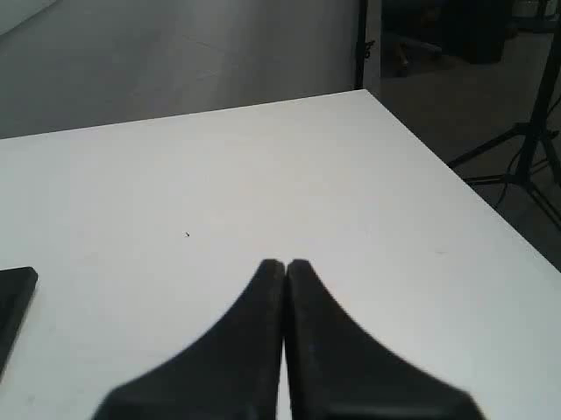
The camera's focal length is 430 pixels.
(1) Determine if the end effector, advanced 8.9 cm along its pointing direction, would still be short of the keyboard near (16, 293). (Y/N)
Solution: Y.
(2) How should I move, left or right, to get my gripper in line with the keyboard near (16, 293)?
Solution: Looks like left.
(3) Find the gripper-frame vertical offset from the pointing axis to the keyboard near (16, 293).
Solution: The gripper should go 12.1 cm down.
